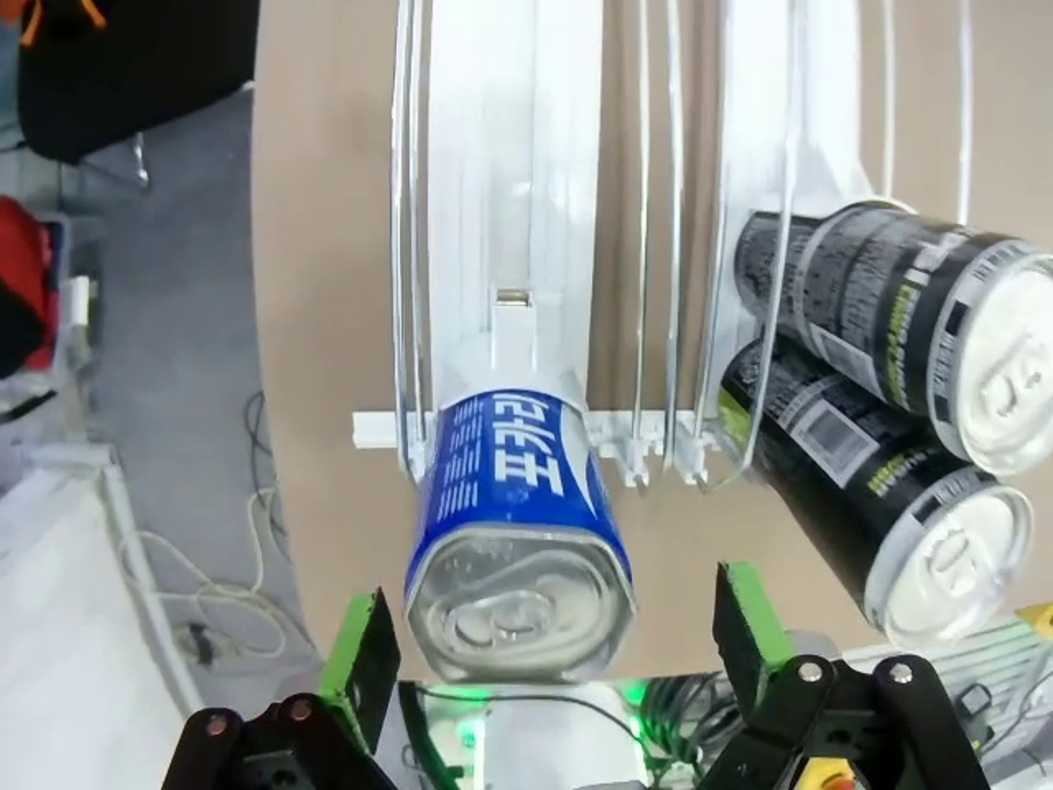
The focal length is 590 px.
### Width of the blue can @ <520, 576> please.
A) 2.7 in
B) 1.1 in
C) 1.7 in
C

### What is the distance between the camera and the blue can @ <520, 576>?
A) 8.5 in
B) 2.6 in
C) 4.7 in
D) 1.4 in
C

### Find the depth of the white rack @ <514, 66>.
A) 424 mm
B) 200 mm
B

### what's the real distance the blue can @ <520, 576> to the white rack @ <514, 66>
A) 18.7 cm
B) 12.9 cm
A

